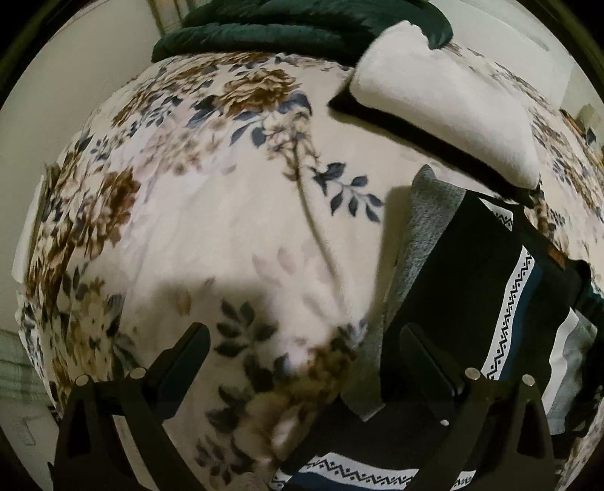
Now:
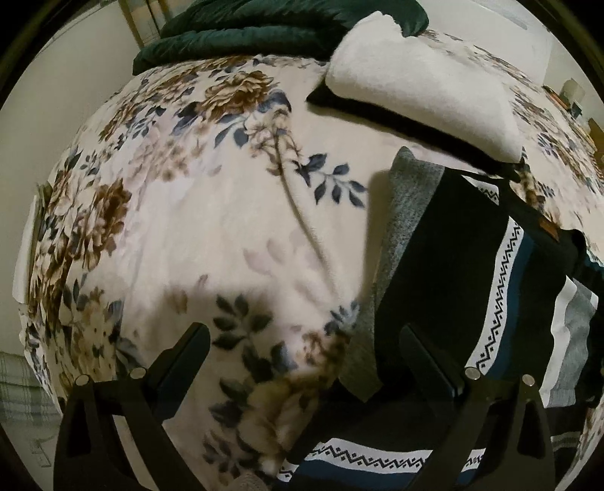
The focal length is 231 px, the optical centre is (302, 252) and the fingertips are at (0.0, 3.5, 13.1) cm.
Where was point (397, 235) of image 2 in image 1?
[413, 256]
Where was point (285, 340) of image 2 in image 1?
[289, 352]
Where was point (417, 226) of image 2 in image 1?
[433, 248]
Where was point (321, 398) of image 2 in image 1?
[320, 412]
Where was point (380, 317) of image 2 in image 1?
[388, 339]
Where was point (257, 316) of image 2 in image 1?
[262, 325]
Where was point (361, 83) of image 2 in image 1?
[385, 93]
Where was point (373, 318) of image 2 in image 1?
[382, 339]
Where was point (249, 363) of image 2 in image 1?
[250, 372]
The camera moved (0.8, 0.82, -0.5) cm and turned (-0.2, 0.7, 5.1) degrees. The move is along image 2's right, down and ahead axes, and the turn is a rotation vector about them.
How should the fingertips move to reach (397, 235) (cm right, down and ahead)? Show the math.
In image 1: (413, 256)
Lens distortion: too large to triangulate
Depth by eye ~ 16.9 cm
Right of the camera ~ 7.4 cm
Down from the camera ~ -1.4 cm
From the fingertips = (right, down, depth) - fingertips = (7.4, -1.4, 16.9) - (0.0, 3.5, 13.1) = (7.4, -4.9, 3.8) cm
If I closed now, would that point be between the fingertips? no
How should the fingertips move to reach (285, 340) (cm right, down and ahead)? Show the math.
In image 1: (289, 352)
Lens distortion: too large to triangulate
Depth by eye ~ 17.1 cm
Right of the camera ~ -1.3 cm
Down from the camera ~ 6.9 cm
From the fingertips = (right, down, depth) - fingertips = (-1.3, 6.9, 17.1) - (0.0, 3.5, 13.1) = (-1.3, 3.4, 4.0) cm
If I closed now, would that point be between the fingertips? no
